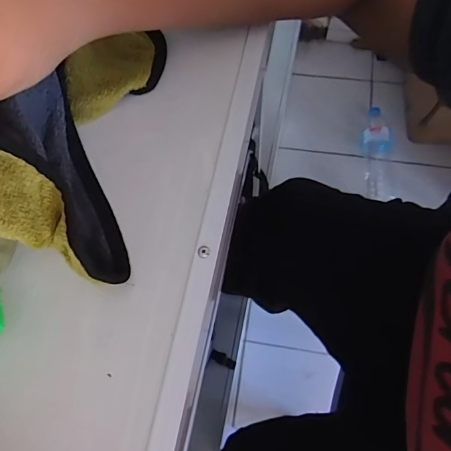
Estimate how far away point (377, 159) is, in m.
1.08
